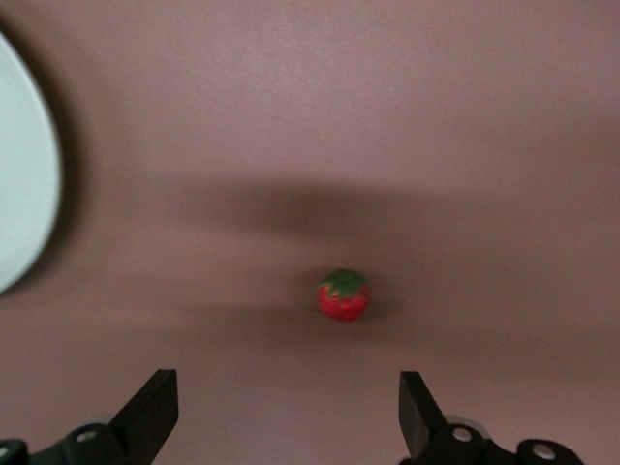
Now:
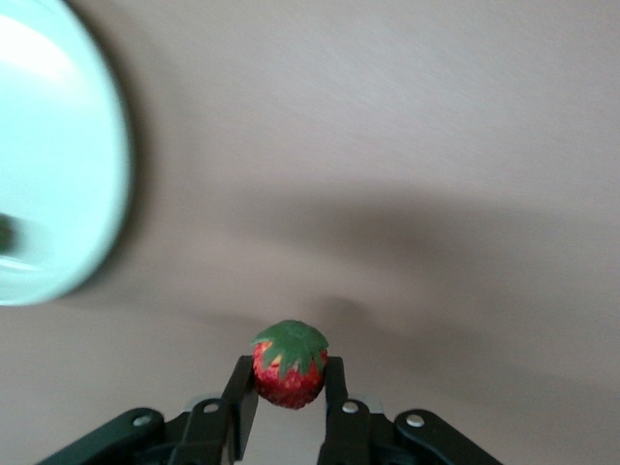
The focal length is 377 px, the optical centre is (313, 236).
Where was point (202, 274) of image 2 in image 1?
[148, 256]
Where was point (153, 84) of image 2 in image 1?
[76, 81]
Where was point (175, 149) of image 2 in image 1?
[107, 142]
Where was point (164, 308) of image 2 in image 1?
[113, 294]
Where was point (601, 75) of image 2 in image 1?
[455, 59]
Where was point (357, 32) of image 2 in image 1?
[266, 28]
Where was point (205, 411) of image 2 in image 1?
on the gripper
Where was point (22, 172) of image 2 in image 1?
out of view
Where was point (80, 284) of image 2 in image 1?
[19, 284]
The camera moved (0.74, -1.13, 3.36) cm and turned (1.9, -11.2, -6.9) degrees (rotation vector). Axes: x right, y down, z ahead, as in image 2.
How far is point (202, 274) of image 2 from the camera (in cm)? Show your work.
Same point in image 1: (148, 256)
Lens distortion: small
Corrected for the turn = (148, 256) rotated by (-1.9, 11.2, 6.9) degrees = (228, 252)
Shift in x = 228 - 202 = 26 px
Pixels from centre = 228 - 313 = -85 px
Depth = (focal length * move right - pixels from centre * move ahead) / shift = (377 * 0.74 - (-85) * 3.36) / 26 = (278.98 - (-285.6)) / 26 = 564.58 / 26 = 21.7 cm
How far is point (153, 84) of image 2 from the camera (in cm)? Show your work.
Same point in image 1: (76, 81)
Lens distortion: small
Corrected for the turn = (76, 81) rotated by (-1.9, 11.2, 6.9) degrees = (188, 88)
Shift in x = 188 - 153 = 35 px
Pixels from centre = 188 - 313 = -125 px
Depth = (focal length * move right - pixels from centre * move ahead) / shift = (377 * 0.74 - (-125) * 3.36) / 35 = (278.98 - (-420)) / 35 = 698.98 / 35 = 20.0 cm
